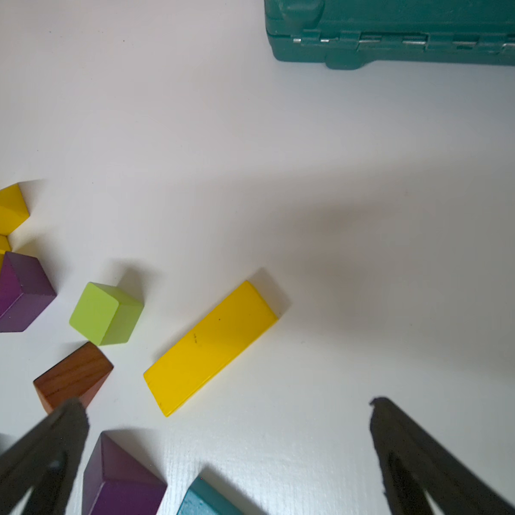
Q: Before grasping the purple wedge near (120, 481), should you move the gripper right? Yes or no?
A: No
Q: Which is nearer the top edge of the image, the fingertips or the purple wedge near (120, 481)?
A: The fingertips
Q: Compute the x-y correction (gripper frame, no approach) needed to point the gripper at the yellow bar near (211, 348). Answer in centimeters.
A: 0.9 cm to the left; 4.3 cm down
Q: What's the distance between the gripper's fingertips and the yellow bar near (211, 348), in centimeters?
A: 8.6 cm
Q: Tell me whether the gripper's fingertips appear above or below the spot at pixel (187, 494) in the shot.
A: Above
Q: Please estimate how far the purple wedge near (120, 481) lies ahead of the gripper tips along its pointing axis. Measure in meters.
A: 0.033 m
